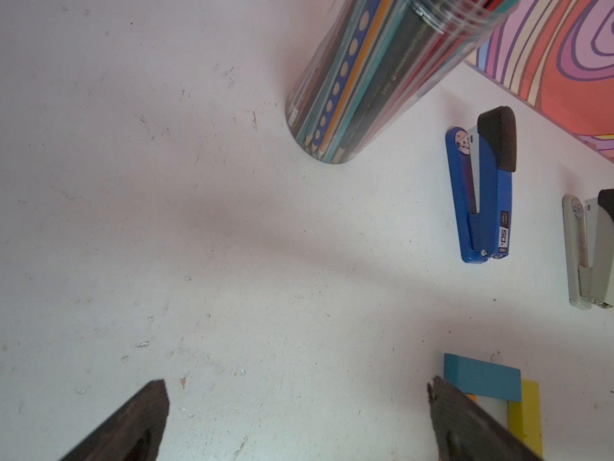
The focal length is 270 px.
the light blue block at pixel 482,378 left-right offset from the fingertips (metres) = 0.17 right
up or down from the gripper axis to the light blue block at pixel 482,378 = down
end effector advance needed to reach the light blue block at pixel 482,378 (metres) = 0.11
